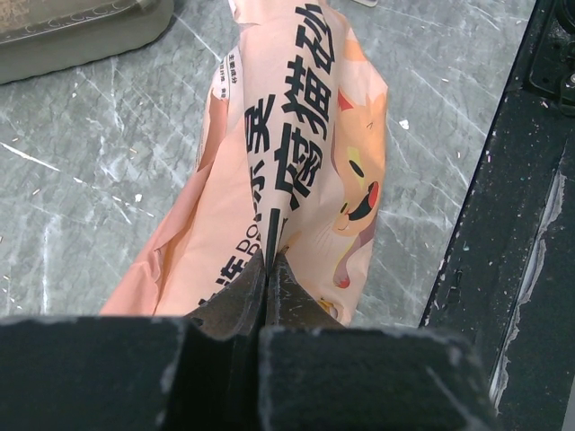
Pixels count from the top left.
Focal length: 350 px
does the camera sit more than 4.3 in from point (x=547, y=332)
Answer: yes
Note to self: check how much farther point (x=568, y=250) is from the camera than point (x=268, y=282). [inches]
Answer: 7.1
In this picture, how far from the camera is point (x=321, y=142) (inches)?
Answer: 5.5
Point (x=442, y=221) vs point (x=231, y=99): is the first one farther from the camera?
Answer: yes
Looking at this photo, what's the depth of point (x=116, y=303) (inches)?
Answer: 6.4
